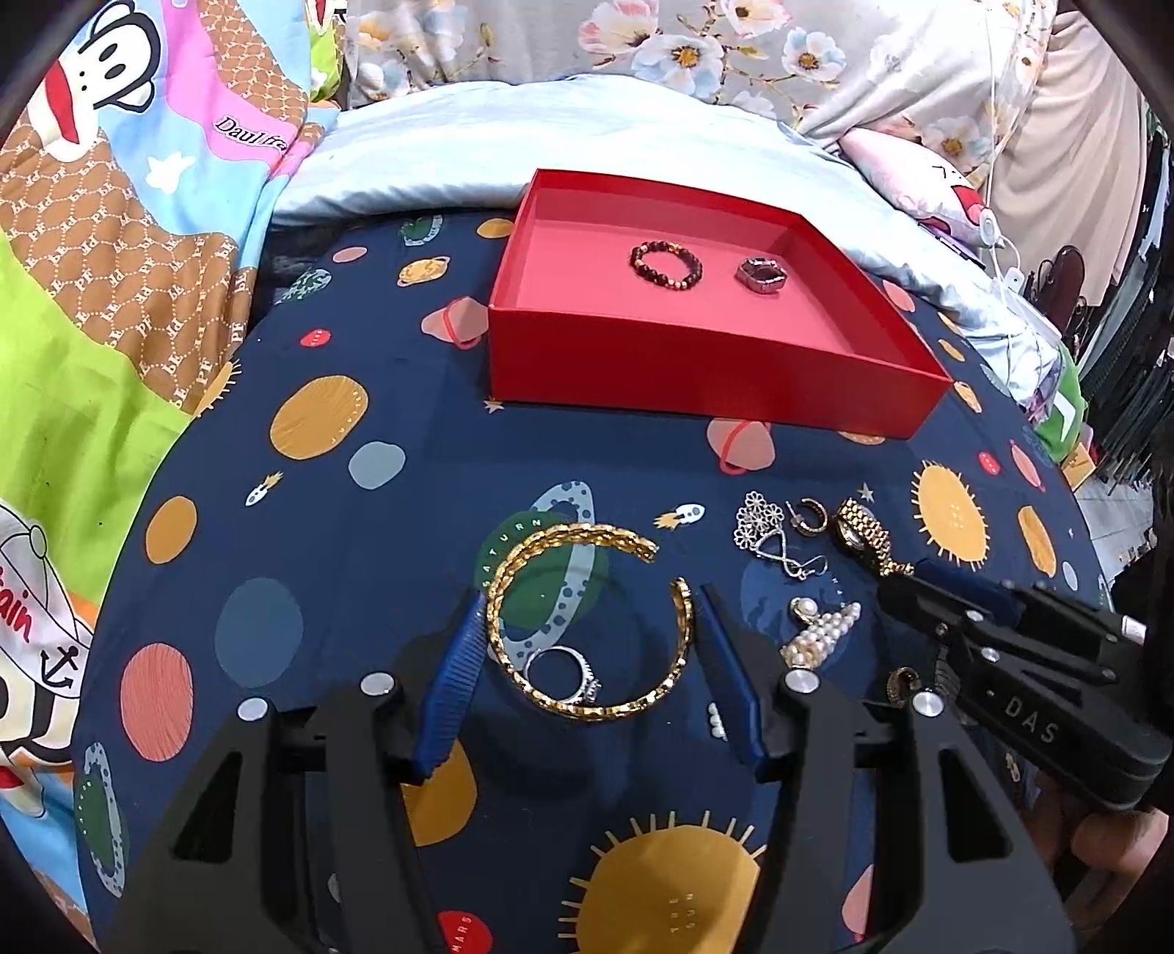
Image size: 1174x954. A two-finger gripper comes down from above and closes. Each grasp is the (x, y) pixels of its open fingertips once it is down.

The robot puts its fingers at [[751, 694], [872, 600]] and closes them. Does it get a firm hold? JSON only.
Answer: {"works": true}

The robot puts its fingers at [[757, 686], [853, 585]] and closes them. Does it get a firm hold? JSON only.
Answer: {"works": true}

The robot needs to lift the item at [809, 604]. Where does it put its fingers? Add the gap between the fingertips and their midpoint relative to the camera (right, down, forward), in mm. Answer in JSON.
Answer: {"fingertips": [[767, 613], [858, 659]], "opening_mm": 44, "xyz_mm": [84, 59, 144]}

